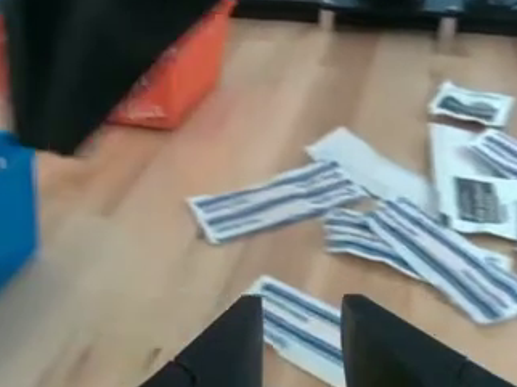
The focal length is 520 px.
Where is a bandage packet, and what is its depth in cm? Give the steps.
Location: (458, 103)
Edge pixels: (436, 97), (510, 113)
Span in the image = √((510 − 436)² + (113 − 97)²) = 76 px
Actual span ≈ 4.8 cm
Distance = focal length × actual span / span in the image = 520 × 4.8 / 76 = 32.8 cm
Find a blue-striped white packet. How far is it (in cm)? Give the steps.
Location: (312, 188)
Edge pixels: (199, 223), (350, 180)
Span in the image = √((350 − 199)² + (223 − 180)²) = 157 px
Actual span ≈ 8.7 cm
Distance = focal length × actual span / span in the image = 520 × 8.7 / 157 = 28.8 cm
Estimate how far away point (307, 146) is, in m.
0.320
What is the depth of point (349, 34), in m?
0.469
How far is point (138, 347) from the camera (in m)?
0.205
